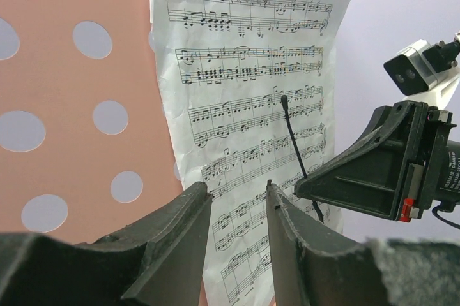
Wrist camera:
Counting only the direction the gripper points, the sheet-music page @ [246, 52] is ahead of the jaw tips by 13.1 centimeters.
